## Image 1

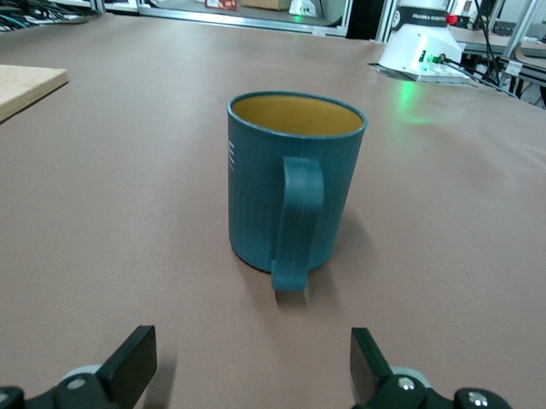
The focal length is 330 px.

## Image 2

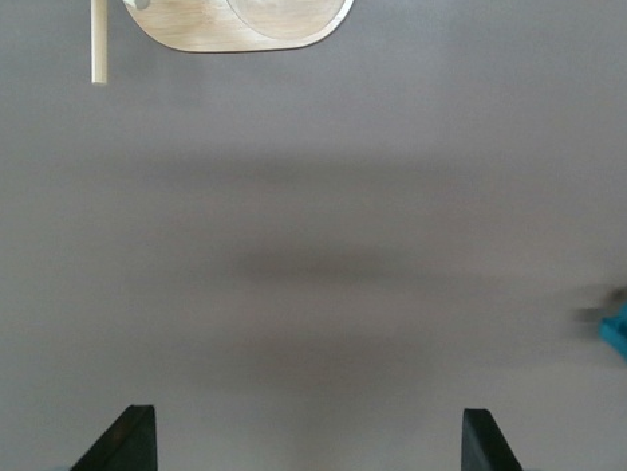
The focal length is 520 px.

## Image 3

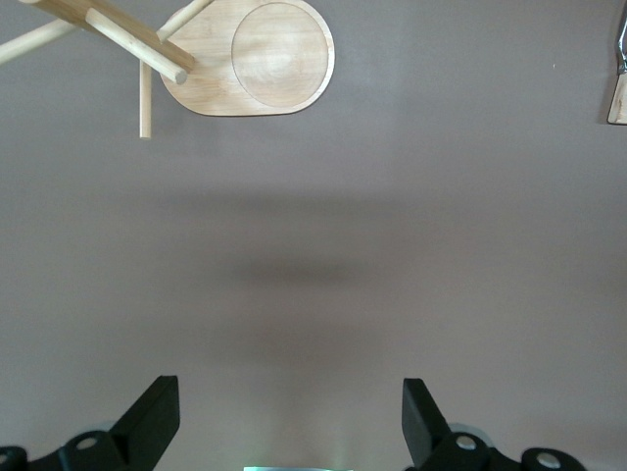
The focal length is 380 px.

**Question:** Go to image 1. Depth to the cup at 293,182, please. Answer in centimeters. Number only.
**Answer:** 14.9

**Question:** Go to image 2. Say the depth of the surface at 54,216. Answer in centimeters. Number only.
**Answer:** 54.8

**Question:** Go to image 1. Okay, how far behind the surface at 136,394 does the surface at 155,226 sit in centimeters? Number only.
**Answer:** 10.7

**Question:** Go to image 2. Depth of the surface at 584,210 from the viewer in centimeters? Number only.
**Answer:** 53.3

